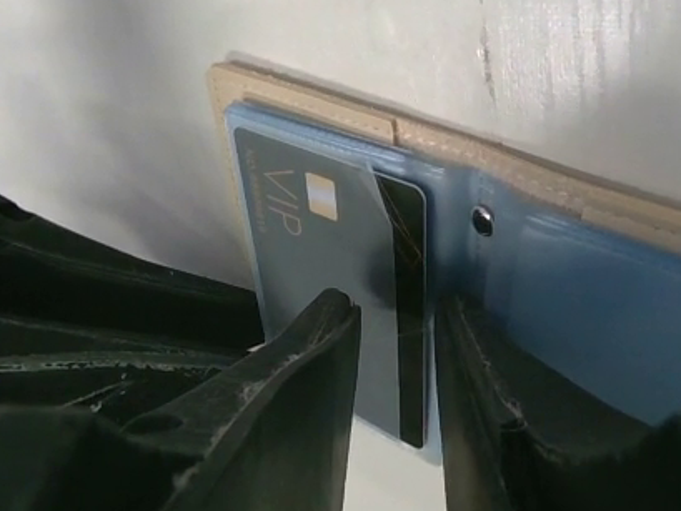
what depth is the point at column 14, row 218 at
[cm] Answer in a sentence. The depth is 19.5 cm.
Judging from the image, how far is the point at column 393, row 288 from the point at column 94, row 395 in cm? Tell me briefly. roughly 8.8 cm
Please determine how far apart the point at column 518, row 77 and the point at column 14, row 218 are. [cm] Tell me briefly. Close to 15.1 cm.
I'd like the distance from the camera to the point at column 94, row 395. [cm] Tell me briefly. Somewhere near 18.2 cm.
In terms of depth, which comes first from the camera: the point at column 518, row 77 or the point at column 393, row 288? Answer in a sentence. The point at column 518, row 77 sits closer.
